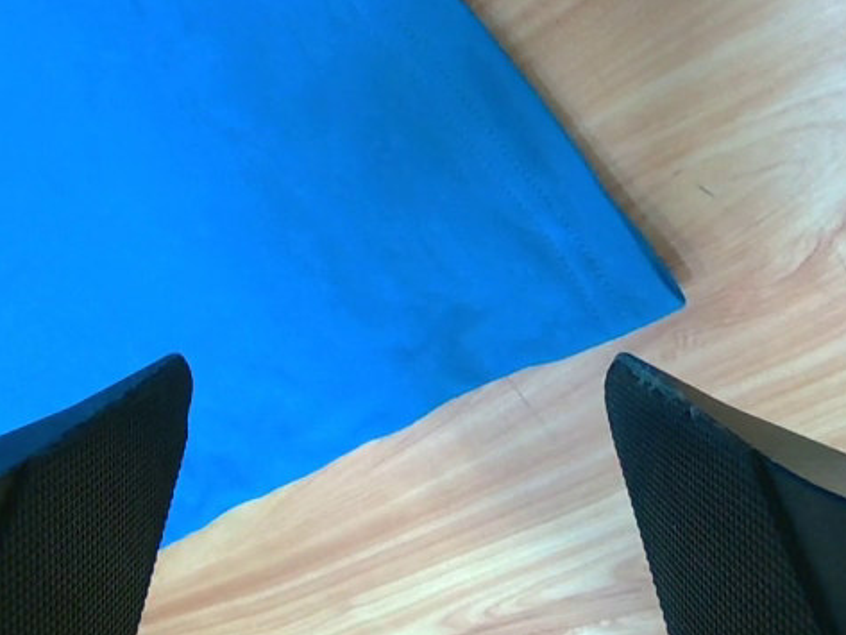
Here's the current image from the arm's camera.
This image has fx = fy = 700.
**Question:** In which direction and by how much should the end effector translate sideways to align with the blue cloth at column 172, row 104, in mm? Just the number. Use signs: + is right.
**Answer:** -66

